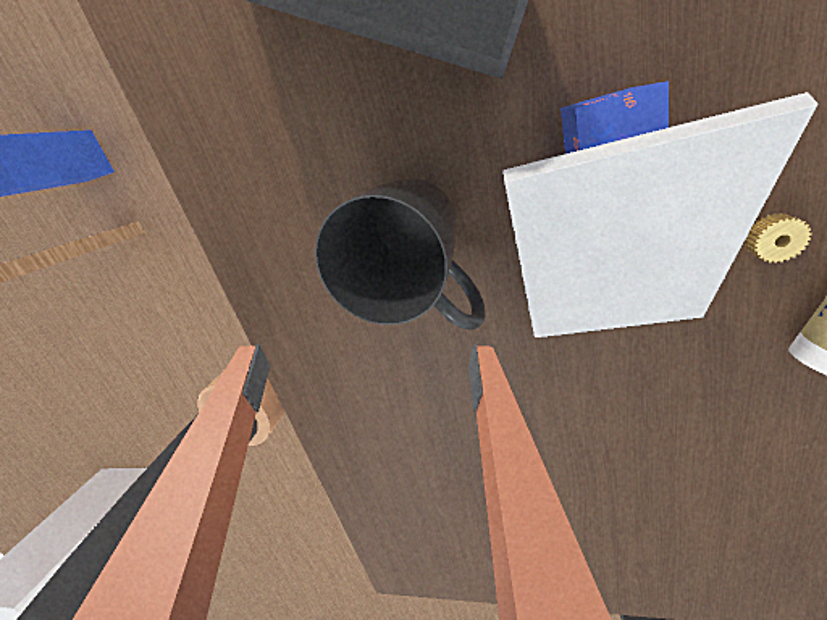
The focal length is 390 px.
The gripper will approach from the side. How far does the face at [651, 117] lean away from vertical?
about 90 deg
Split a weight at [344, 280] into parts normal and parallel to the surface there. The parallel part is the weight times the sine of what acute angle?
about 89 deg
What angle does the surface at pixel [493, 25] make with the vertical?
about 90 deg
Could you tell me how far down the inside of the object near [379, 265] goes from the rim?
about 9.6 centimeters
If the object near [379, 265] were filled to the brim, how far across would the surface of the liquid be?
about 7.6 centimeters
